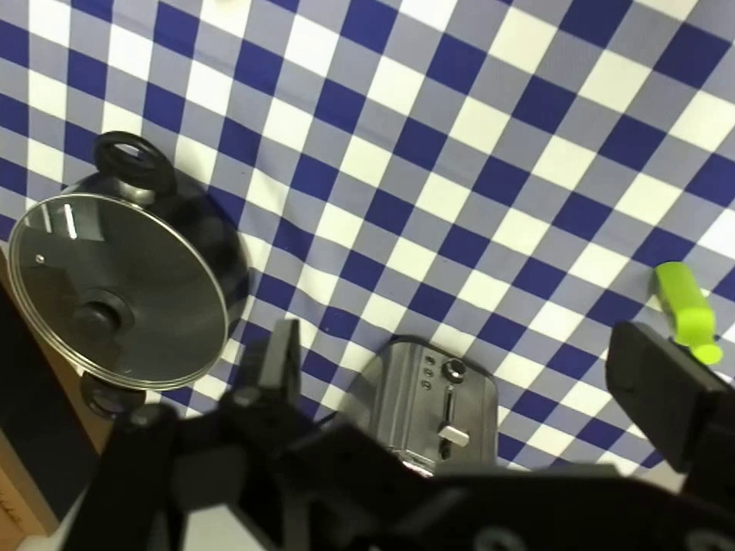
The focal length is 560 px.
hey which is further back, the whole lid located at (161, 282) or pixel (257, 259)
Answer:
Farther: pixel (257, 259)
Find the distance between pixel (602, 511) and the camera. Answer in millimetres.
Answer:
Estimated at 89 mm.
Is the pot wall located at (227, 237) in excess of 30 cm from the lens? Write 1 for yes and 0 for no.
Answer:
1
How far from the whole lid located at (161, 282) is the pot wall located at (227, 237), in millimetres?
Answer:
About 87 mm.
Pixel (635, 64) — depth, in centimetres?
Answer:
47.9 cm, roughly.
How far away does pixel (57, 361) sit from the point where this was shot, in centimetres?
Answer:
Its depth is about 106.2 cm.
